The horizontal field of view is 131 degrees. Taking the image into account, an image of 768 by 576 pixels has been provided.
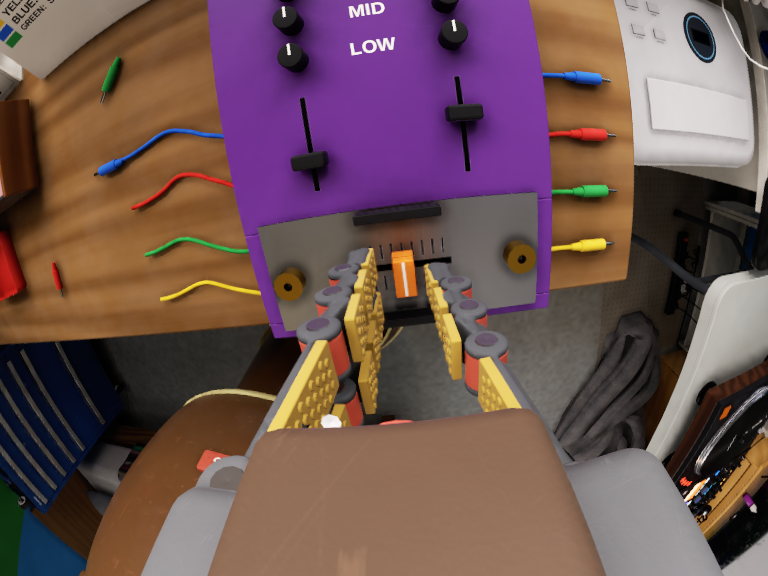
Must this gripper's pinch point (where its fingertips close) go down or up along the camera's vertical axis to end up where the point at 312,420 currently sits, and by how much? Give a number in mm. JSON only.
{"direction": "down", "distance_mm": 29}

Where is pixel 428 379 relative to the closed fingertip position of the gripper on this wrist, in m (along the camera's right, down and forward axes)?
(0.185, 0.396, 1.259)

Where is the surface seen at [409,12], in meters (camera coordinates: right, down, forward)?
(0.015, -0.158, 0.148)

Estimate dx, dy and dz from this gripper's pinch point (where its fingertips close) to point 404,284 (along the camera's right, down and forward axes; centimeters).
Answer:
(0.2, -0.7, 1.9)

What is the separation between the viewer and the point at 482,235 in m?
0.199

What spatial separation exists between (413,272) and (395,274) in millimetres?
10

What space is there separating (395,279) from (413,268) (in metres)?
0.012

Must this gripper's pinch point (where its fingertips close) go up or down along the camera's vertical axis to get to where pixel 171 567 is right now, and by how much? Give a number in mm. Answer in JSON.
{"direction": "down", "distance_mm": 37}

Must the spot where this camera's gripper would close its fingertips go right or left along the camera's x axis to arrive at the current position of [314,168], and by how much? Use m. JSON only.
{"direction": "left", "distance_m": 0.051}

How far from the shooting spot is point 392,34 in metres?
0.154

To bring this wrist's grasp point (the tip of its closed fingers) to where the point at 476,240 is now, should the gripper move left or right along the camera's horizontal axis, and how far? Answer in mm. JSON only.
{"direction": "right", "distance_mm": 47}

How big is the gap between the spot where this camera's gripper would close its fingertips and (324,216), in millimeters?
72

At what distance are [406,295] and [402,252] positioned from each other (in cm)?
2.6

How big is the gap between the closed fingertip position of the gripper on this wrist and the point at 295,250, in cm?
8.1

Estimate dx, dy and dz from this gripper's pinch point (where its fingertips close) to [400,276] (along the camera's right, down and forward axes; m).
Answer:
(-0.001, -0.011, 0.018)

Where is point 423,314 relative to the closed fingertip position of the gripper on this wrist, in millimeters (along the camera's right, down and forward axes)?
(15, 12, 43)

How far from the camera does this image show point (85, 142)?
234mm

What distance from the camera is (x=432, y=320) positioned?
21.0 cm

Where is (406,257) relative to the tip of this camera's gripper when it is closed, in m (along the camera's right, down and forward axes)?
(0.003, -0.022, 0.019)

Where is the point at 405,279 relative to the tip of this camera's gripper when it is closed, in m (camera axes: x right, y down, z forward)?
(0.002, -0.010, 0.018)
